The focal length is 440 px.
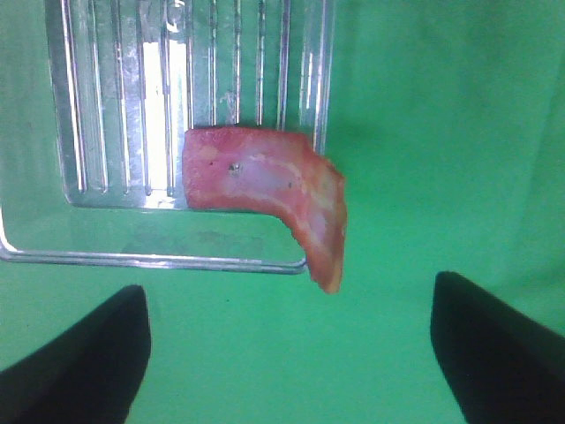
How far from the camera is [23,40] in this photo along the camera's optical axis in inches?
8.02

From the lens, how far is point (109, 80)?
21.0 cm

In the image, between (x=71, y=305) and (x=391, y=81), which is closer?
(x=391, y=81)

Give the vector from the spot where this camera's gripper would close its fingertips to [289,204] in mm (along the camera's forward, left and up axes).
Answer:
(86, -3, 27)

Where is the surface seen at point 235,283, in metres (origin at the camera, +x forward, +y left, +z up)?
(0.242, 0.026, -0.048)

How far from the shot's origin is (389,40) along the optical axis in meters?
0.205

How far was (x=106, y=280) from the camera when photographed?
0.794 ft

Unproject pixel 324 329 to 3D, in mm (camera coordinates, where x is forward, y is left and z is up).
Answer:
(251, -24, -76)

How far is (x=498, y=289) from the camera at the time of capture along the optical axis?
243 millimetres

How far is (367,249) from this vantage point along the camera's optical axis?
236mm

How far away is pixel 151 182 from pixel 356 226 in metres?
0.108

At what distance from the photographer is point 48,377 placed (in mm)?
76

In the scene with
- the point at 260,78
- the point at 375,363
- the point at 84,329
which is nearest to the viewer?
the point at 84,329

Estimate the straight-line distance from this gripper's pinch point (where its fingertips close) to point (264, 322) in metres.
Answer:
0.136

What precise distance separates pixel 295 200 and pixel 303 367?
11.5 centimetres

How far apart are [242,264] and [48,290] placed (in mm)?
129

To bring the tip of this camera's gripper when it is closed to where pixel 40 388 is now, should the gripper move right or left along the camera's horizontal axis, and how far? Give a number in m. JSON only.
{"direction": "left", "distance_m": 0.040}

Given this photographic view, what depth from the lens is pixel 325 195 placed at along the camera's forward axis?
0.495 ft

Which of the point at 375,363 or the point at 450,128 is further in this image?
the point at 375,363

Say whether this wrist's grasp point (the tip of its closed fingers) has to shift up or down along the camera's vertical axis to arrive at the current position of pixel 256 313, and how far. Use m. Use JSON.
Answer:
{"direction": "down", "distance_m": 0.035}

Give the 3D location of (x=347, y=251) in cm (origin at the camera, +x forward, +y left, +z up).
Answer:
(23.6, -3.5, -3.0)

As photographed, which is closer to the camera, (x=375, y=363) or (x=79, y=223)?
(x=79, y=223)

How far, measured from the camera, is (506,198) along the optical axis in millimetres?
227

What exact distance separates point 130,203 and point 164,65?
72 mm

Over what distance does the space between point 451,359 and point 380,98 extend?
0.135m

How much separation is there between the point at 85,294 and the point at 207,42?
0.494 feet

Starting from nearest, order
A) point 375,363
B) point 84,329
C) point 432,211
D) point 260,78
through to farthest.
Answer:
point 84,329 → point 260,78 → point 432,211 → point 375,363
